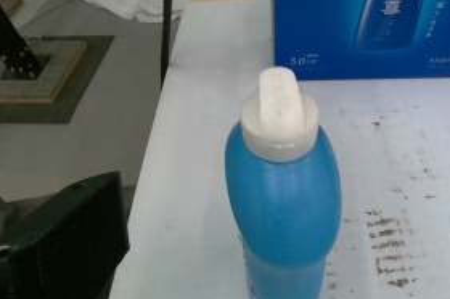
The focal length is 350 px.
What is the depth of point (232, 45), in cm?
50.0
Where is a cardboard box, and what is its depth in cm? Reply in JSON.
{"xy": [368, 23], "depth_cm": 38.1}
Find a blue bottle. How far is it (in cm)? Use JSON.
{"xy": [282, 166], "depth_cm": 14.6}
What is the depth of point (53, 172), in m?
1.206
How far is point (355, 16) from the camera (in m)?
0.376
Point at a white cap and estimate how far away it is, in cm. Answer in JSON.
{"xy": [280, 114], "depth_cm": 13.6}
